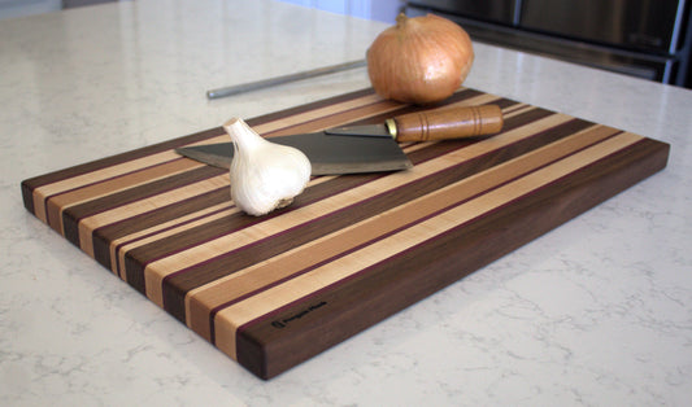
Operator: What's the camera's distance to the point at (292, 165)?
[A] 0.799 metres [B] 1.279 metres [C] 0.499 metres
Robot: [A]
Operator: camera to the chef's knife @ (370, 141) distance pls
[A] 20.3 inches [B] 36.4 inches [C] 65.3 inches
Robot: [B]
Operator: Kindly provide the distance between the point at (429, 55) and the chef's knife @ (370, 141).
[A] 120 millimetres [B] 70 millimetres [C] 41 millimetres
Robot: [A]
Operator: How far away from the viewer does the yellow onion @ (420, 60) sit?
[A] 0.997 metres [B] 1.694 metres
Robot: [A]
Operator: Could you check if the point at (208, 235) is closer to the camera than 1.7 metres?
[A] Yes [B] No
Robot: [A]
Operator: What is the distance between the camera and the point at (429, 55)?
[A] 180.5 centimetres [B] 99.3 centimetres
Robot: [B]
